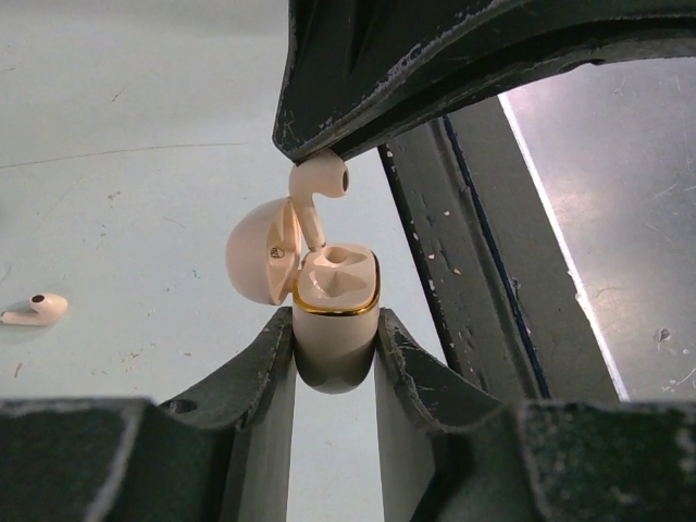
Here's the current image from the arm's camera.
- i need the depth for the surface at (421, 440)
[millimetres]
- 64 mm
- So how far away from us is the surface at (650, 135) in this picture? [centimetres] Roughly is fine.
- 45 cm
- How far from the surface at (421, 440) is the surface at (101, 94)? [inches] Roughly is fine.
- 13 in
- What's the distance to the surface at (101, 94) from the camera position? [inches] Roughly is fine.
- 12 in
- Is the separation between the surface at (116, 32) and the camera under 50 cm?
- yes
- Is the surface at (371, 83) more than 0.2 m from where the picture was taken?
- no
